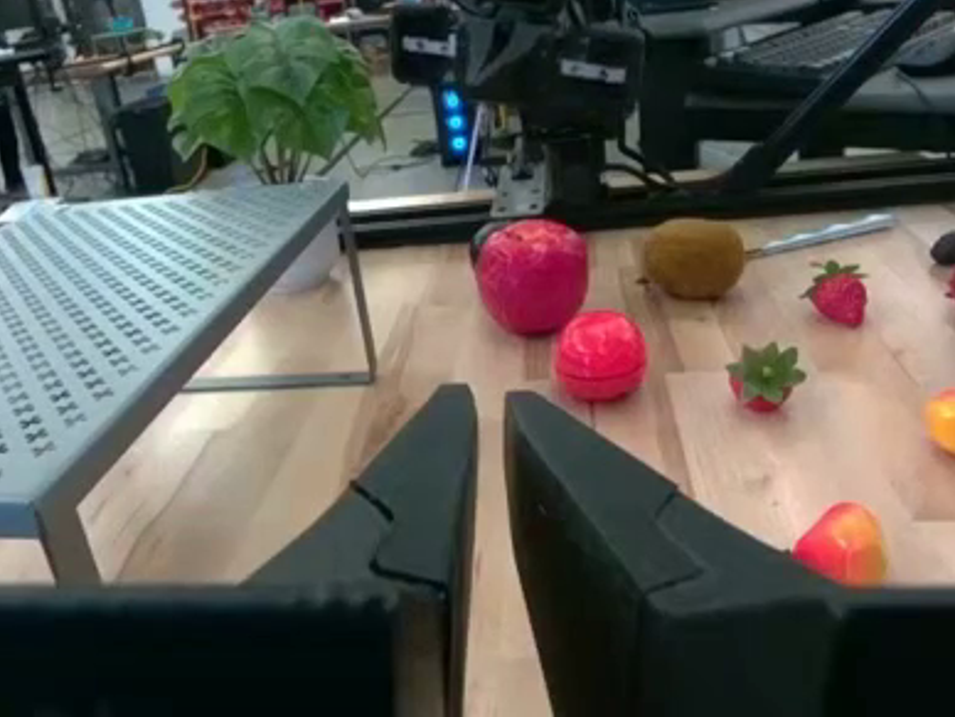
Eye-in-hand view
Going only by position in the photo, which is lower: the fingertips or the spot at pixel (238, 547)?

The spot at pixel (238, 547)

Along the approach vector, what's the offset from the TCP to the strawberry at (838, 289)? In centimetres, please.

29.0 centimetres

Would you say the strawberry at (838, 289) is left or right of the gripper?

Right

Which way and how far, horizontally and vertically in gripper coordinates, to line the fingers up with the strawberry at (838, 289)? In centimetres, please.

20.8 centimetres right; 8.9 centimetres down

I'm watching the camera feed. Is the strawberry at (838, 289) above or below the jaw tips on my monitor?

Above

